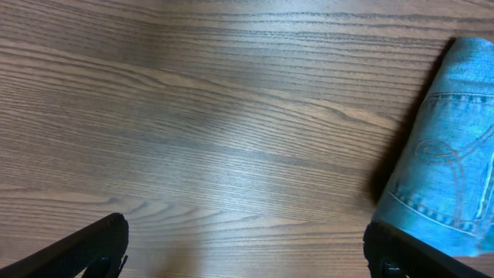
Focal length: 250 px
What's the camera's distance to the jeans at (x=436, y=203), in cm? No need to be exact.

26 centimeters.

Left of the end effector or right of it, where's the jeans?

Right.

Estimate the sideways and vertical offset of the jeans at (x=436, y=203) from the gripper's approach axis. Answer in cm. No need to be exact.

Right 20 centimeters, then down 10 centimeters.

